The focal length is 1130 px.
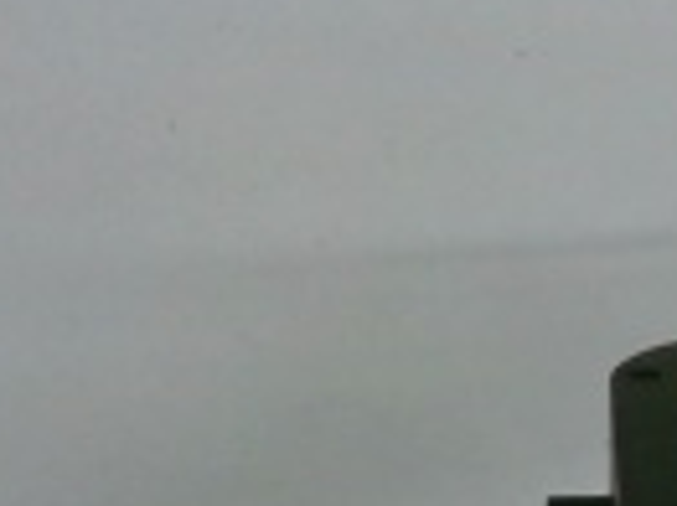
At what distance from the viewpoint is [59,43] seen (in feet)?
0.789

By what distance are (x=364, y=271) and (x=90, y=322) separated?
4.6 cm

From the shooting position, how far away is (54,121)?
0.225 metres

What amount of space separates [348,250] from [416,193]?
20mm

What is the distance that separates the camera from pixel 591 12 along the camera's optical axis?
0.855ft

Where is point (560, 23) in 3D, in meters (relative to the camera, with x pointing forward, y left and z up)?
(0.257, -0.051, 0.053)

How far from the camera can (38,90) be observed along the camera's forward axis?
231 millimetres

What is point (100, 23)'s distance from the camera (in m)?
0.245

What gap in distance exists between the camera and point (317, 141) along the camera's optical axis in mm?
226

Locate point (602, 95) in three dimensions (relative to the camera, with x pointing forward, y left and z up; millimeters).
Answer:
(241, -57, 34)

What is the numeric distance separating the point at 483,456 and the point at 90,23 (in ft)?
0.407

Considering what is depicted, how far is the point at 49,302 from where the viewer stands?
0.197 m

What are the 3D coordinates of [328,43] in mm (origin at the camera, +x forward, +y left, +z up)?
(247, 1, 43)

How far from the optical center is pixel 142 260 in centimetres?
20.3

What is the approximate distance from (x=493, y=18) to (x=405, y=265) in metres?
0.078

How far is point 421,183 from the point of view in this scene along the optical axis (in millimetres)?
220

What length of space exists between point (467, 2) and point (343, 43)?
3.3cm
